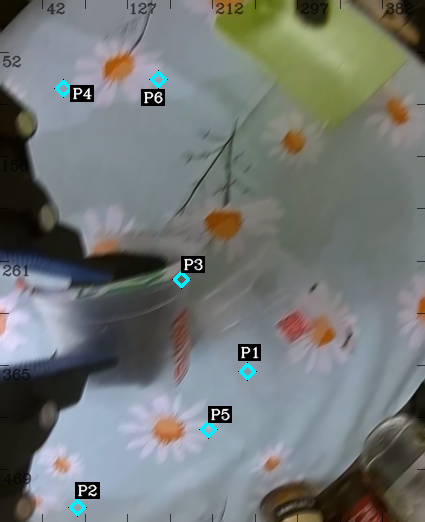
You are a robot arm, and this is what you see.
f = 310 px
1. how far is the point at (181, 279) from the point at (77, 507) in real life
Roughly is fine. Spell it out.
Ten inches
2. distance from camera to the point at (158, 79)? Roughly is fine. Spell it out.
Seven inches
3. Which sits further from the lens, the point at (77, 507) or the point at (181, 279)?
The point at (77, 507)
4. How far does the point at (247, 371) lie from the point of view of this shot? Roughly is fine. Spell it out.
Eight inches
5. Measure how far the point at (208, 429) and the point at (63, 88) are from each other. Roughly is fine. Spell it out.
Ten inches
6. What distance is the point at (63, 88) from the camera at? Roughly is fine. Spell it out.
Seven inches
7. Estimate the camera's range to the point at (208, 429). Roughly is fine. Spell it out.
Eight inches
